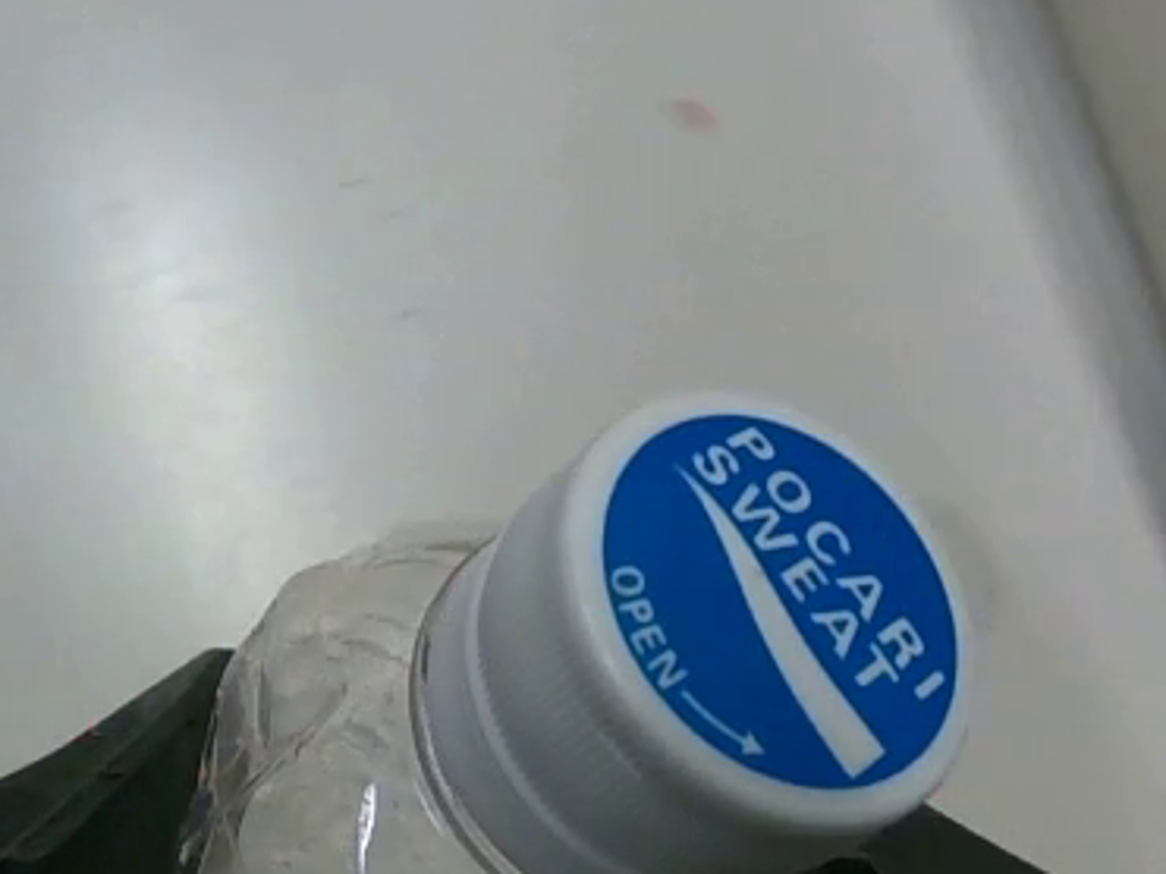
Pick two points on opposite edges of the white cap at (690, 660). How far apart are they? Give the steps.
True span ≈ 4.1 cm
Edge pixels: (451, 795), (925, 528)
Apparent span = sqrt((925 - 451)^2 + (795 - 528)^2) = 544 px
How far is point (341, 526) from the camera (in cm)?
51.2
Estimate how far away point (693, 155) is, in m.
0.567
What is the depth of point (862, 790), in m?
0.078
